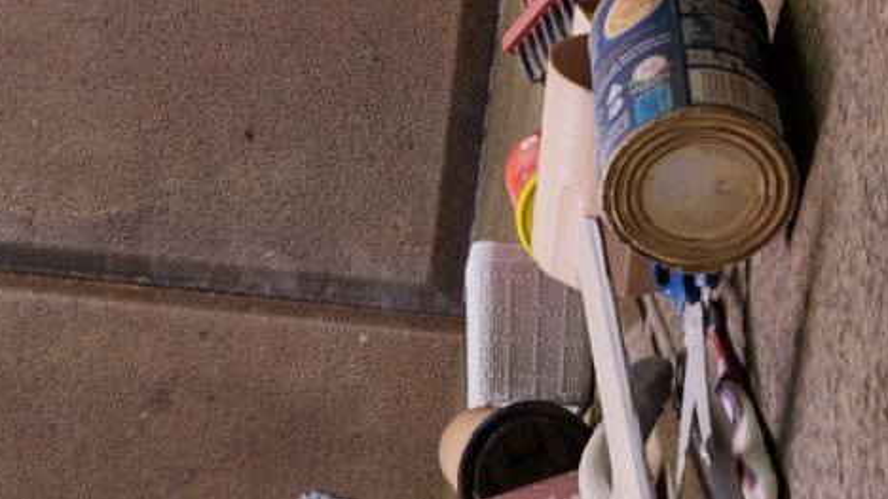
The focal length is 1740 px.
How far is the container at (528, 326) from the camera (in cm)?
121.5
